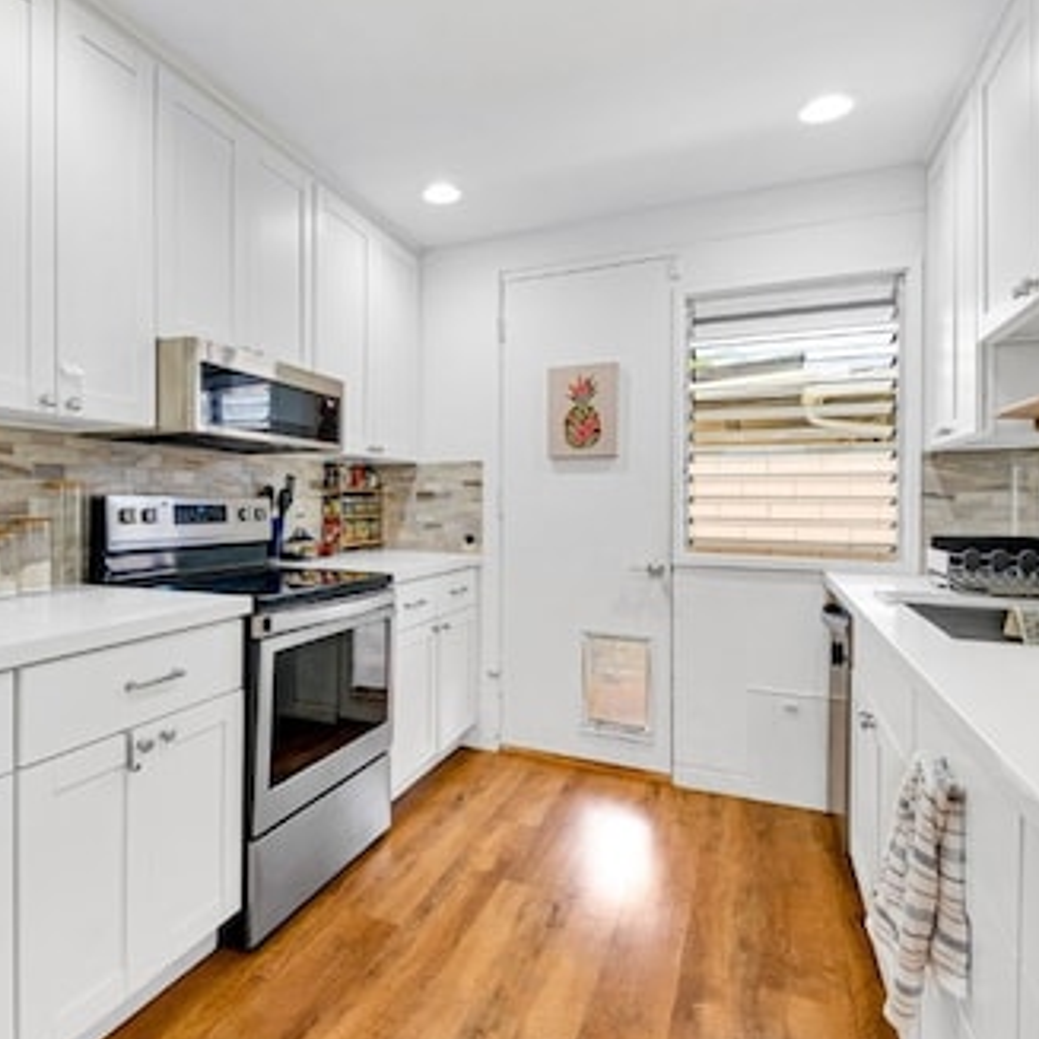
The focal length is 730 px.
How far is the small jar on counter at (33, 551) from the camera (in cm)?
202.0
